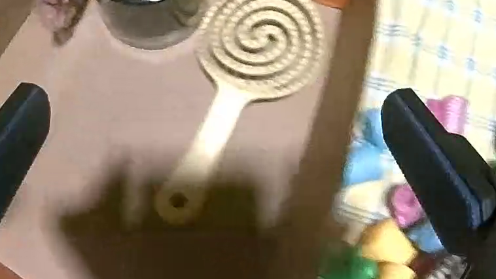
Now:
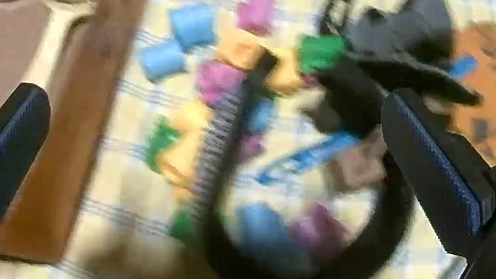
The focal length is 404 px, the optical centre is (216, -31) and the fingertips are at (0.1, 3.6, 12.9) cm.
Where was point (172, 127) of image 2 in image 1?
[365, 255]
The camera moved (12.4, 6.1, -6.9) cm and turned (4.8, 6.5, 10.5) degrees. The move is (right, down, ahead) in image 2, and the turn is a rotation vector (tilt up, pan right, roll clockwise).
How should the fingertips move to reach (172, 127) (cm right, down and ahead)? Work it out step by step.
Same point in image 1: (365, 255)
Lens distortion: too large to triangulate
Depth by eye ≈ 24.3 cm
Right of the camera ≈ -2.8 cm
Down from the camera ≈ 10.0 cm
Offset = (right, down, depth) - fingertips = (-2.8, 10.0, 24.3) - (0.1, 3.6, 12.9) = (-2.9, 6.4, 11.4) cm
Between the fingers? no
